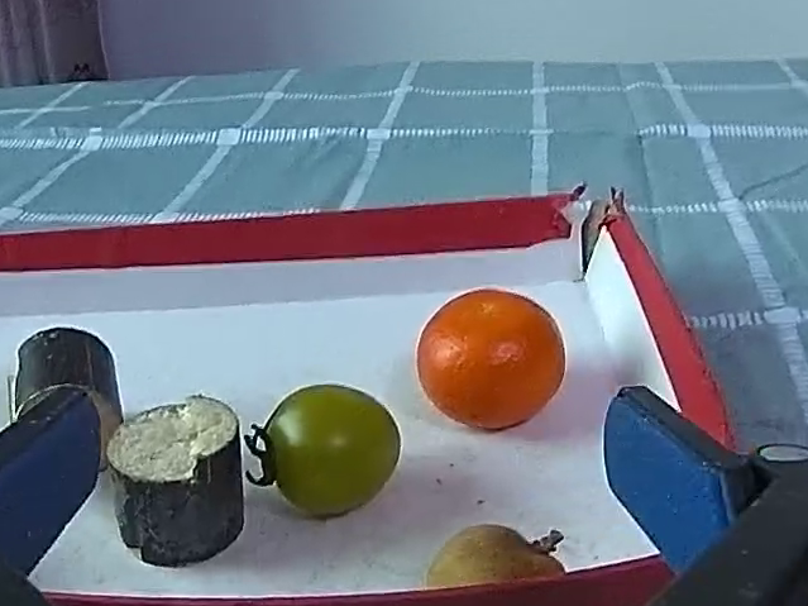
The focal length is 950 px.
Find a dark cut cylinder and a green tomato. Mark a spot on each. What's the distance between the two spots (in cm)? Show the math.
Dark cut cylinder: pixel (177, 477), depth ≈ 21.7 cm
Green tomato: pixel (325, 442), depth ≈ 23.2 cm
Gap in the image plane ≈ 3.6 cm
Depth gap = 23.2 - 21.7 = 1.5 cm
Straight-line distance = √(gap in the image plane² + depth gap²) = √(3.6² + 1.5²) = 3.9 cm
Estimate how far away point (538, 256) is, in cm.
34.8
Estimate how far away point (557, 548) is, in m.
0.222
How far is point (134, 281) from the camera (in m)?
0.356
